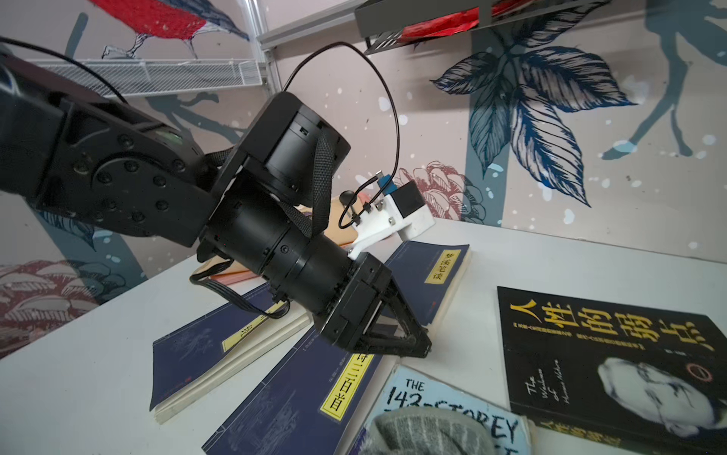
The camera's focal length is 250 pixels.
**am i right that the spot at pixel (512,334) is further from camera than the spot at pixel (639,198)
A) No
B) Yes**
A) No

**More than 52 cm between the camera and the spot at pixel (597,380)?
A) Yes
B) No**
B) No

**Could you estimate how far the spot at pixel (436,176) is from the camera?
A) 61.5 cm
B) 109.6 cm**
A) 61.5 cm

